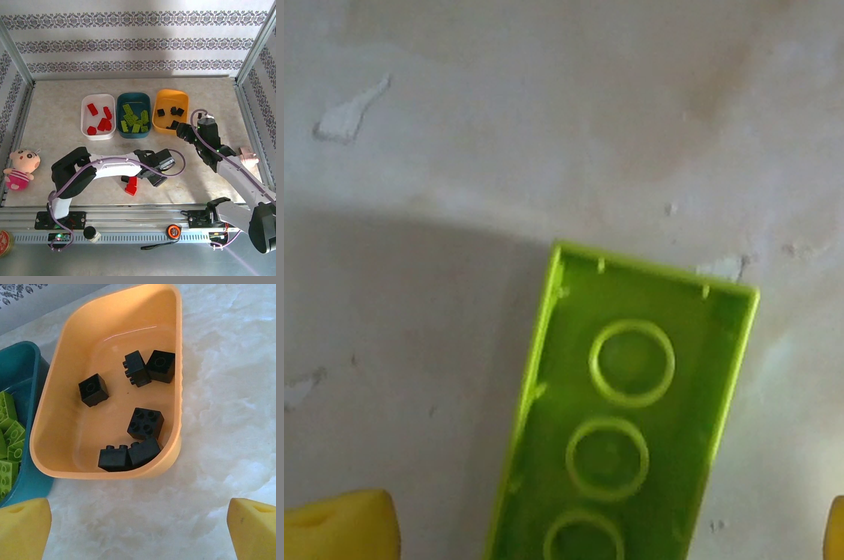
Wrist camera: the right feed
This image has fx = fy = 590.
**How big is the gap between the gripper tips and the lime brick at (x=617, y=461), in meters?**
roughly 0.010 m

